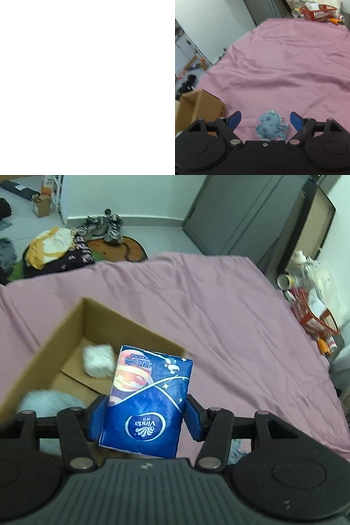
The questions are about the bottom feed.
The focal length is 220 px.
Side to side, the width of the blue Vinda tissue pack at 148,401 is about 4.4 centimetres.
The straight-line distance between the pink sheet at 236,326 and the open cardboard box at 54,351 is 37.1 centimetres.
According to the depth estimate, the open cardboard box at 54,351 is 25.5 centimetres from the camera.
